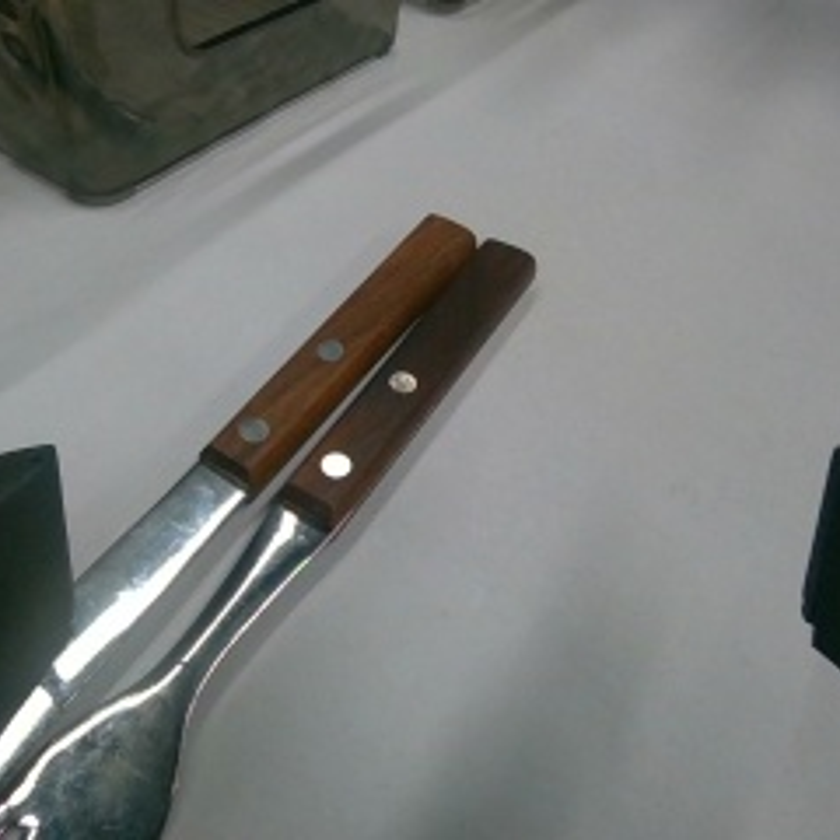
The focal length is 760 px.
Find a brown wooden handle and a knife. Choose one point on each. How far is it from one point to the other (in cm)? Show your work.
Brown wooden handle: at (250, 449), depth ~ 14.6 cm
Knife: at (288, 411), depth ~ 15.3 cm
Gap in the image plane ~ 1.0 cm
Depth gap = 15.3 - 14.6 = 0.7 cm
Distance = sqrt(gap in the image plane**2 + depth gap**2) = sqrt(1.0**2 + 0.7**2) = 1.2 cm
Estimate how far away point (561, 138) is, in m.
0.259
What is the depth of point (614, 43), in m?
0.318
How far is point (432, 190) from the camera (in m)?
0.228
